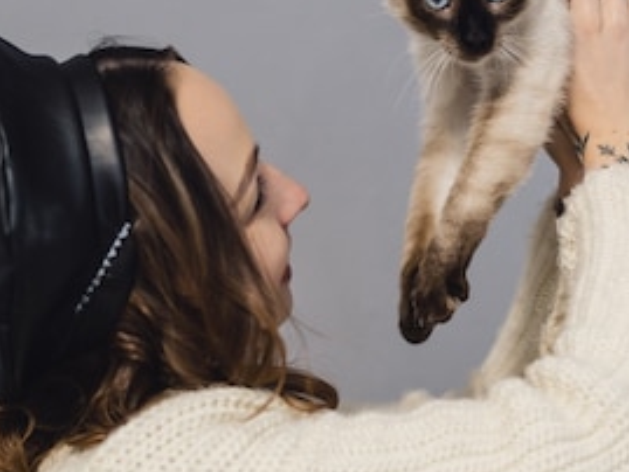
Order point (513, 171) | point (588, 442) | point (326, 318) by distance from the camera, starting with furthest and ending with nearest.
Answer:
point (326, 318)
point (513, 171)
point (588, 442)

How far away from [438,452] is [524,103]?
15.3 inches

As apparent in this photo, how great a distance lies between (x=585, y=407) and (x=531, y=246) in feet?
1.33

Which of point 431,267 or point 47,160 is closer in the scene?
point 47,160

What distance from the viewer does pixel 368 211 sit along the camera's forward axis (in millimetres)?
2012

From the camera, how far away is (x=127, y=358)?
1.10 meters

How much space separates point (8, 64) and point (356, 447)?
374 millimetres

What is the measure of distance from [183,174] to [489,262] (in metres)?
1.07

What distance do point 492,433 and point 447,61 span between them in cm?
51

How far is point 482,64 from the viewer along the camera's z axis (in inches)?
53.9

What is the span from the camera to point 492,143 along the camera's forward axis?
1.27 meters

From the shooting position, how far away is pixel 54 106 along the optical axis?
104 centimetres

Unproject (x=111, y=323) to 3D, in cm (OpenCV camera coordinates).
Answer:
(-15, 7, 108)

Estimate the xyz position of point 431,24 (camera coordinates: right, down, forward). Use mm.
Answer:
(114, -206, 1399)

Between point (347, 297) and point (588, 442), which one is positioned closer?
point (588, 442)

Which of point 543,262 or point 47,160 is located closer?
point 47,160

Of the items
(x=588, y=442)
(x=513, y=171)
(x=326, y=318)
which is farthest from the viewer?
(x=326, y=318)

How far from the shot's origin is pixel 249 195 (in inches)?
45.5

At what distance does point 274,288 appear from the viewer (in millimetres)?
1168

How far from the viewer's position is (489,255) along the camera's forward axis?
2.09m

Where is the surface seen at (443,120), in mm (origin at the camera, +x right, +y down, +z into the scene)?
(128, -115, 1423)

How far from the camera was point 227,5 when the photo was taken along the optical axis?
1.97 metres

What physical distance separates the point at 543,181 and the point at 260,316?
1.11 meters
